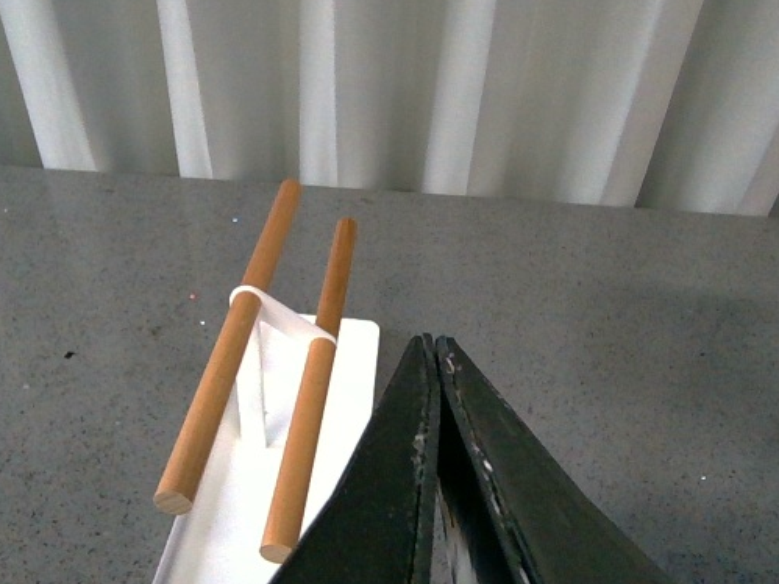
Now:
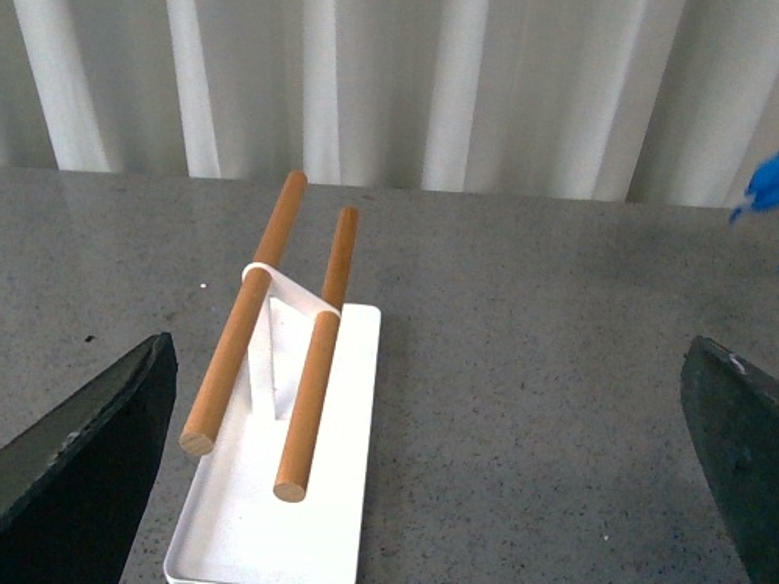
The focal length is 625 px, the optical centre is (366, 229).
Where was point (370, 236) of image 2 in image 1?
[369, 243]
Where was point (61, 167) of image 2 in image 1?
[45, 165]
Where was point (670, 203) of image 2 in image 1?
[682, 209]
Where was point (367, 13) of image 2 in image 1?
[368, 7]
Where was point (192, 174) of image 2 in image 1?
[183, 173]
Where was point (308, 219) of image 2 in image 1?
[303, 224]
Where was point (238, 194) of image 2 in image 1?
[230, 196]
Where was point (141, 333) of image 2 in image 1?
[124, 349]
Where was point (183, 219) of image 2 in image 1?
[172, 223]
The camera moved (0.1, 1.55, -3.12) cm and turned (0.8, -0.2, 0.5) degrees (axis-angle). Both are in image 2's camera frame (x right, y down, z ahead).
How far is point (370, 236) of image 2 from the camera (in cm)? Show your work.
Same point in image 1: (369, 243)
Lens distortion: small
With the camera's turn undone = (369, 243) rotated by (-0.8, 0.2, -0.5) degrees = (371, 252)
Shift in y = 252 - 236 = 16 px
Pixels from centre = 252 - 229 = 23 px
Depth = (focal length · move down - pixels from centre · move ahead) / shift = (625 · 1.55 - 23 · (-3.12)) / 16 = (968.75 - (-71.76)) / 16 = 1040.51 / 16 = 65.0 cm
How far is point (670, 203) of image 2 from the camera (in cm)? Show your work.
Same point in image 1: (682, 209)
Lens distortion: small
With the camera's turn undone = (682, 209) rotated by (-0.8, 0.2, -0.5) degrees = (684, 215)
Shift in x = 684 - 670 = 14 px
Pixels from centre = 684 - 366 = 318 px
Depth = (focal length · move right - pixels from centre · move ahead) / shift = (625 · 0.1 - 318 · (-3.12)) / 14 = (62.5 - (-992.16)) / 14 = 1054.66 / 14 = 75.3 cm
